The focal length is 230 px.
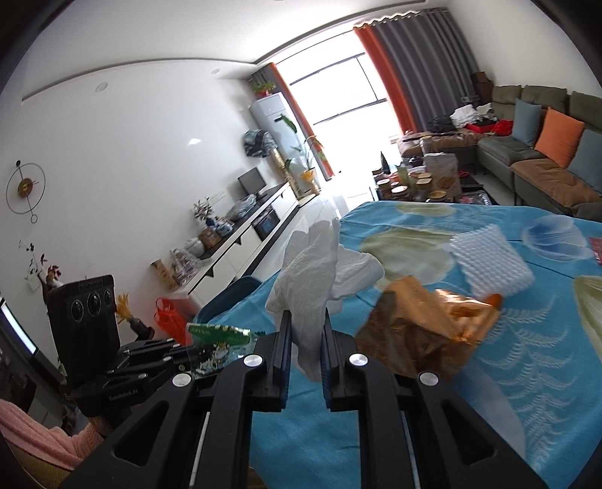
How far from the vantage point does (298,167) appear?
128.12 inches

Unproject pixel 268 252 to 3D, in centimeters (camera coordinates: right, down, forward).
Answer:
(-36.0, -8.0, 237.1)

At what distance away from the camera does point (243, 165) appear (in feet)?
9.199

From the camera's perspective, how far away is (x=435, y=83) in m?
2.203

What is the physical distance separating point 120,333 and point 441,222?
6.378 feet

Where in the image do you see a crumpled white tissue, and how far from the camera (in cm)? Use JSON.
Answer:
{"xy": [312, 271], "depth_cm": 11.2}

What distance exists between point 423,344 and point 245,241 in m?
2.113

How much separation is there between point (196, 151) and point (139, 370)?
2.636 m

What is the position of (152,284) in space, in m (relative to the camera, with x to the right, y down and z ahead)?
(-1.245, 0.200, 1.618)

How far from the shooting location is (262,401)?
66 millimetres

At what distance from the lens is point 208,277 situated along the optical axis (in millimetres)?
1746

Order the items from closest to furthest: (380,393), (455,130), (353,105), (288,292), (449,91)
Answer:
(380,393) < (288,292) < (455,130) < (449,91) < (353,105)

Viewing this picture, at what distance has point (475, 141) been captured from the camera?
1531 millimetres

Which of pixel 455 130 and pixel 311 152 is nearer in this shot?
pixel 455 130

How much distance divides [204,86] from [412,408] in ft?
11.519

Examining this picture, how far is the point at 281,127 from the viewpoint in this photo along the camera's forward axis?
119.47 inches

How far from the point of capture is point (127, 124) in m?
1.430

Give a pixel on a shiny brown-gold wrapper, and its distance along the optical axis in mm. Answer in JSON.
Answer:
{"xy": [425, 324], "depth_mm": 138}

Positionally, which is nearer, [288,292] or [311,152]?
[288,292]
